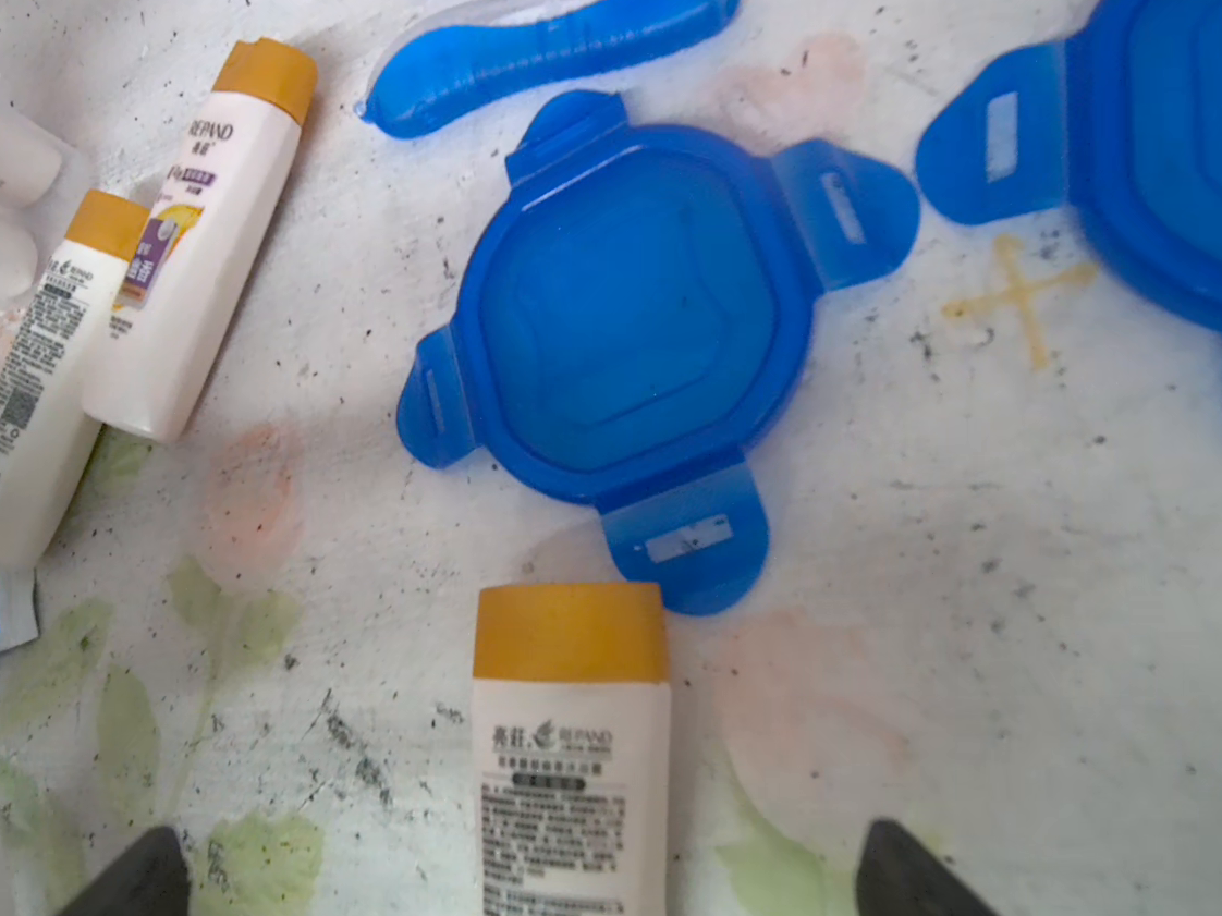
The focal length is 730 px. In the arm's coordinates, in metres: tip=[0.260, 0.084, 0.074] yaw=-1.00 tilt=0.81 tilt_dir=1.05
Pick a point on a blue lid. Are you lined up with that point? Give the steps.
Blue lid: pixel (613, 361)
Where the gripper would land if it went straight down: (633, 786)
Offset right in the image ≈ -0.006 m
Offset up in the image ≈ 0.082 m
Image right, in the arm's axes = (cos(yaw), sin(yaw)) = (cos(-1.00), sin(-1.00)) = (0.540, -0.841)
Image up, in the arm's axes = (-sin(yaw), cos(yaw)) = (0.841, 0.540)
Move = offset right × image right + offset up × image up = -0.006 × (0.540, -0.841) + 0.082 × (0.841, 0.540) = (0.066, 0.049) m
New position = tip + move = (0.260, 0.084) + (0.066, 0.049) = (0.326, 0.133) m
Distance to move = √(0.066² + 0.049²) = 0.082 m
Lined up (within 0.02 m)? 0.082 ≥ 0.02, so no
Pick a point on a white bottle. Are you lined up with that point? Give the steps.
White bottle: pixel (221, 193)
Where the gripper would land if it went straight down: (633, 786)
Offset right in the image ≈ -0.119 m
Offset up in the image ≈ 0.142 m
Image right, in the arm's axes = (cos(yaw), sin(yaw)) = (cos(-1.00), sin(-1.00)) = (0.540, -0.841)
Image up, in the arm's axes = (-sin(yaw), cos(yaw)) = (0.841, 0.540)
Move = offset right × image right + offset up × image up = -0.119 × (0.540, -0.841) + 0.142 × (0.841, 0.540) = (0.055, 0.177) m
New position = tip + move = (0.260, 0.084) + (0.055, 0.177) = (0.315, 0.261) m
Distance to move = √(0.055² + 0.177²) = 0.185 m
Lined up (within 0.02 m)? 0.185 ≥ 0.02, so no
